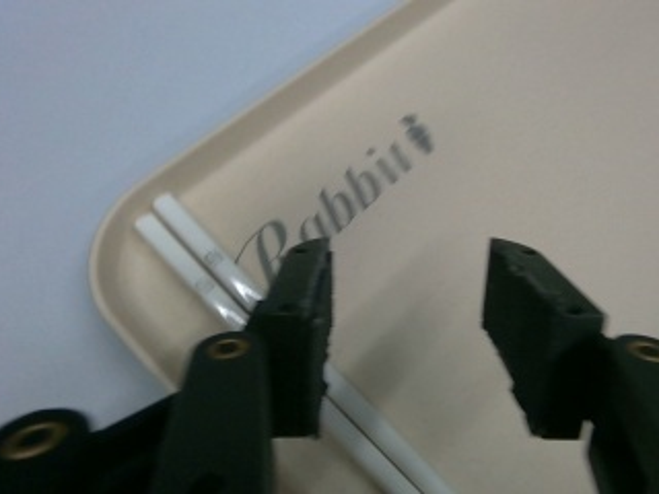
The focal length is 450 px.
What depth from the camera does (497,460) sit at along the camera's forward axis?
126 millimetres

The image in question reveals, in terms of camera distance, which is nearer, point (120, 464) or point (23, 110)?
point (120, 464)

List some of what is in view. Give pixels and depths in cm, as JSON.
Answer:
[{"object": "white chopsticks", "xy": [204, 270], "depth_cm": 15.5}]

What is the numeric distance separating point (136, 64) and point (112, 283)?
0.348 feet

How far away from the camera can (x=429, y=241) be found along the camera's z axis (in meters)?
0.158

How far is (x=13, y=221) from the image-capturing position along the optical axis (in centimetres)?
16.6

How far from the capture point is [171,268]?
0.509ft

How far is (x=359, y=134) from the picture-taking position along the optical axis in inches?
7.07

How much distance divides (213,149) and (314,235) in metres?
0.050

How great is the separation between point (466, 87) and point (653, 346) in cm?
15.3

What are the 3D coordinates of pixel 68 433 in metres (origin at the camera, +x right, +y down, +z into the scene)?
(-0.033, 0.024, 0.060)

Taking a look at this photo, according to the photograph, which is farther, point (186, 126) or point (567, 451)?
point (186, 126)

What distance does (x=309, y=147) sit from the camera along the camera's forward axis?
177 millimetres

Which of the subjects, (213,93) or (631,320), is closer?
(631,320)

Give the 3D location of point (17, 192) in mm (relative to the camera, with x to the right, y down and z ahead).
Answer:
(-113, -20, 172)

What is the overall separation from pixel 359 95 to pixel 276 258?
0.082m

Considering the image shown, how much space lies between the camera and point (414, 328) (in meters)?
0.144

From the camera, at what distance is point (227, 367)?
0.220ft
